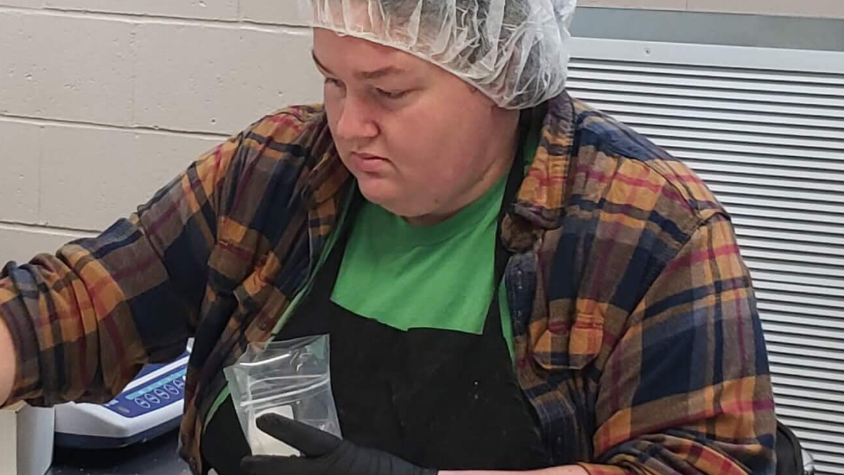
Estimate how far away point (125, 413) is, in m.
2.074
